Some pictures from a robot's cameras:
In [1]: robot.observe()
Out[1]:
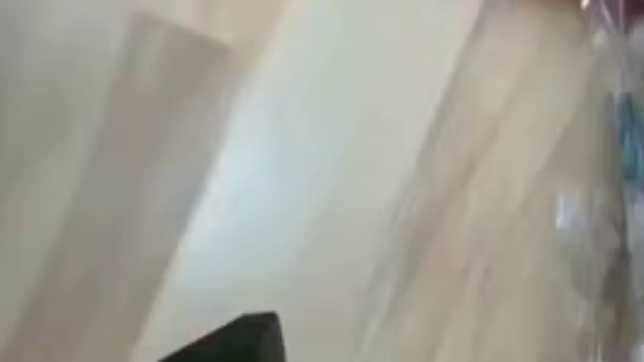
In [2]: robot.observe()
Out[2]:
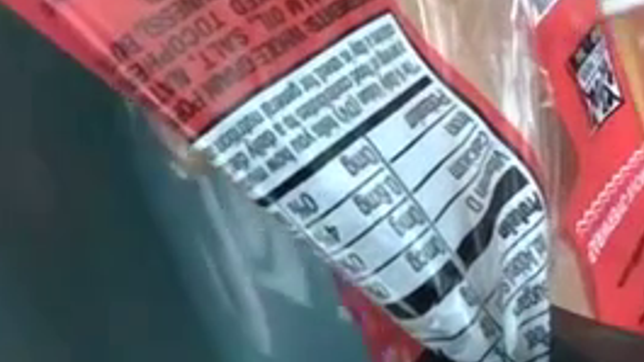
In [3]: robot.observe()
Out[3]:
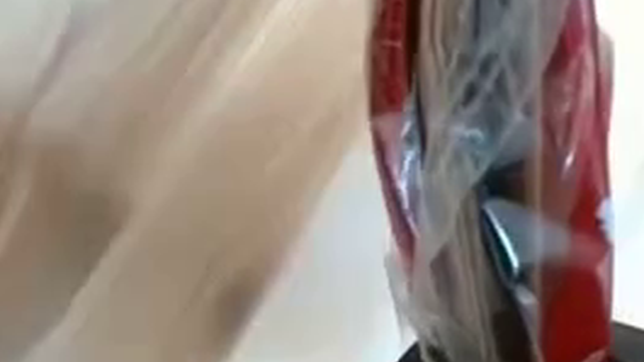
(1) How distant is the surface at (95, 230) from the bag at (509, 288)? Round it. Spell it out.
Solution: Eleven centimetres
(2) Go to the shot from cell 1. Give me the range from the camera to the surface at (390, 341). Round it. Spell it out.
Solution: Eighteen centimetres
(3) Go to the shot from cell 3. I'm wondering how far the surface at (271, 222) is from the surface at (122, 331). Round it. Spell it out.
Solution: Five centimetres
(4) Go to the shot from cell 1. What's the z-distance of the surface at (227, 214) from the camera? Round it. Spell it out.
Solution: Nineteen centimetres
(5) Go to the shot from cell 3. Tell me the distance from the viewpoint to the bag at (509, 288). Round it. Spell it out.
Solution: Seven centimetres
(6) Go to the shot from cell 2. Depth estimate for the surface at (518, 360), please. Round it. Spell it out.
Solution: Eight centimetres
